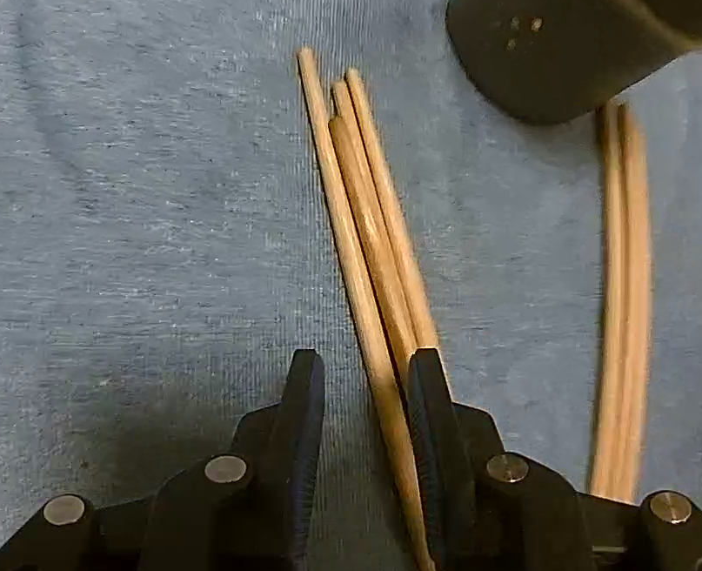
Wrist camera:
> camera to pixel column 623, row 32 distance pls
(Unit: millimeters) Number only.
131
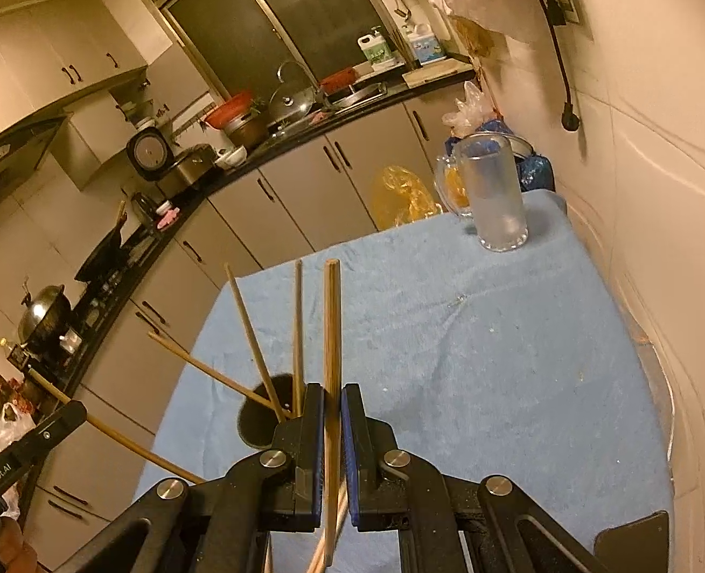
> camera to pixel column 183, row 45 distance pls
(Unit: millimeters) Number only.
1413
